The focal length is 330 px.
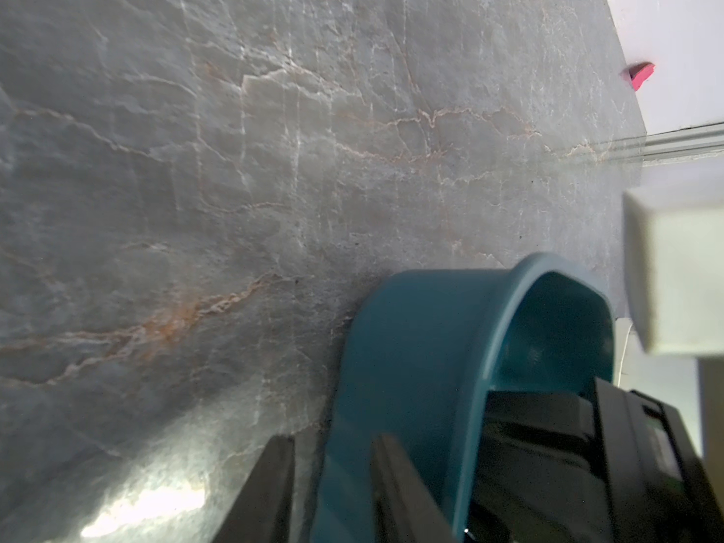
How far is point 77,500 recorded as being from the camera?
3.07 inches

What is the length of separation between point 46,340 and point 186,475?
5.5cm

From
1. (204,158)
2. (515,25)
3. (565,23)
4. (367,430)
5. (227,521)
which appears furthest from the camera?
(565,23)

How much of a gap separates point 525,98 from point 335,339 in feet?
0.716

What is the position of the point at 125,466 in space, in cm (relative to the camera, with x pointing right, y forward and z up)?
(-6.6, 8.5, -5.0)

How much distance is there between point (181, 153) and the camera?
0.089m

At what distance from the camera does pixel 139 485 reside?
3.48 inches

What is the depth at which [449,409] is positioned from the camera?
0.311ft

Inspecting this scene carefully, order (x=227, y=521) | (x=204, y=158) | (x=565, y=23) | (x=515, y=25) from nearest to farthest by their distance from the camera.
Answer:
(x=227, y=521), (x=204, y=158), (x=515, y=25), (x=565, y=23)

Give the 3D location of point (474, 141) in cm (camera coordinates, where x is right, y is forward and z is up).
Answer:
(6.4, 20.2, 7.2)

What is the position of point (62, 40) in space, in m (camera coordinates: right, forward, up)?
(-0.070, 0.069, 0.051)

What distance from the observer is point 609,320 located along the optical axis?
178mm

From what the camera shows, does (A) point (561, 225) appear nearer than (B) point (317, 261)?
No

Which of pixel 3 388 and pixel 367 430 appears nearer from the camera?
pixel 3 388

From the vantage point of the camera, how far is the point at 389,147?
0.151m

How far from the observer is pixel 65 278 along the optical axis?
0.240 ft

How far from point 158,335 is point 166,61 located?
7.2 centimetres

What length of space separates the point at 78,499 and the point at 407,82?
0.183 metres

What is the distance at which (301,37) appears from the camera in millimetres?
114

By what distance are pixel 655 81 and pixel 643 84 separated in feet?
0.040

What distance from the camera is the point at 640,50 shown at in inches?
17.79

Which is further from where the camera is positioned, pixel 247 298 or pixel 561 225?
pixel 561 225
